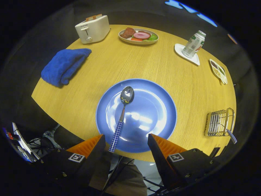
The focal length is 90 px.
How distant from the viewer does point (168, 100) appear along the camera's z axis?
230 mm

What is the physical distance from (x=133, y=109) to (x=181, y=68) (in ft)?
0.87

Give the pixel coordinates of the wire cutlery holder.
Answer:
(220, 122)

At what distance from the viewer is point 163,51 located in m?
0.33

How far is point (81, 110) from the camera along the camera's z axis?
0.780 ft

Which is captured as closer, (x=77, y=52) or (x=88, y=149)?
(x=88, y=149)

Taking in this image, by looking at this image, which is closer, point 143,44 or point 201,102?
point 201,102

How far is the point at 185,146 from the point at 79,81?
431 mm

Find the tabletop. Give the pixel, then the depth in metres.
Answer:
(104,65), 0.296 metres

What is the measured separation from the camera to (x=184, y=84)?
0.27 meters

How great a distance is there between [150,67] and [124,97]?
0.16 meters

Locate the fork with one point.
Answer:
(231, 136)

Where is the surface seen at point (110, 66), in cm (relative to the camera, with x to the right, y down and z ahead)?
(-7.2, -12.9, 29.4)

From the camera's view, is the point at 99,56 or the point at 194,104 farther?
the point at 99,56

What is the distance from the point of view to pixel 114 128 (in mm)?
212

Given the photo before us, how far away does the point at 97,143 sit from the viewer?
10.4cm

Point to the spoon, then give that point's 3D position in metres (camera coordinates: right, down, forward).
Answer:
(122, 117), at (-0.021, 0.055, 0.218)

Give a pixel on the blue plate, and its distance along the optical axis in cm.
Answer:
(158, 95), 24.1 cm

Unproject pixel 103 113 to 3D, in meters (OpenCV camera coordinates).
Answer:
(-0.069, 0.046, 0.217)

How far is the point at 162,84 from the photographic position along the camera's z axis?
271mm

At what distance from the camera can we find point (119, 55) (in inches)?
12.39

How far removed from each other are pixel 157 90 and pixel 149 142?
0.523 feet
